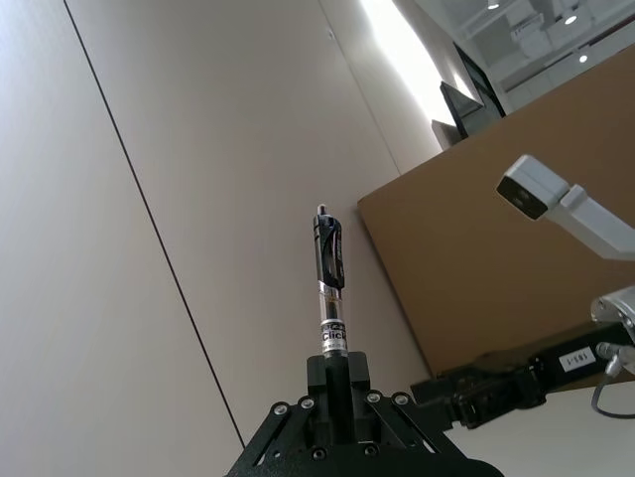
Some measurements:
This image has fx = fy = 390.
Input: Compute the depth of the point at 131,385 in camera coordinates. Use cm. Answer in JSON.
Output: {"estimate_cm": 46.2}
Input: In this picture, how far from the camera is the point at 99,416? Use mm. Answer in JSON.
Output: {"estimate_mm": 425}
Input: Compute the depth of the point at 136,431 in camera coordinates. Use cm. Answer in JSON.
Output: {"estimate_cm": 44.7}
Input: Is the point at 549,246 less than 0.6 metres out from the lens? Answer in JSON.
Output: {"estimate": false}
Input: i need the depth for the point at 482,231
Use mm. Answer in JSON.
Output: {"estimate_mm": 897}
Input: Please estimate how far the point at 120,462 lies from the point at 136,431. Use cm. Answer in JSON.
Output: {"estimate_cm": 3.3}
